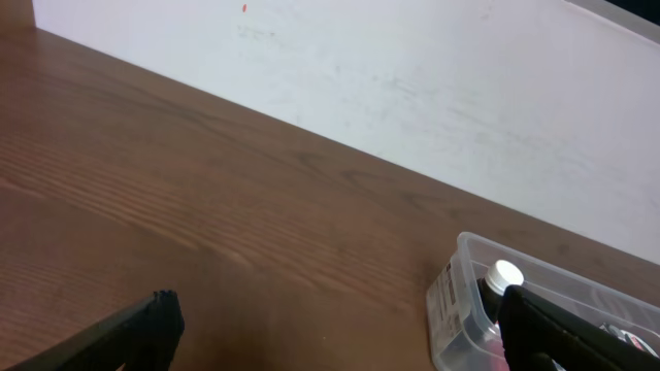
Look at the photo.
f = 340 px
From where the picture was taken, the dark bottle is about 0.315 m away.
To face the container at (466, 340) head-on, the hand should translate 0.122 m right and 0.188 m down.
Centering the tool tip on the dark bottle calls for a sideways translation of 0.160 m right.
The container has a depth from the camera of 0.303 m.
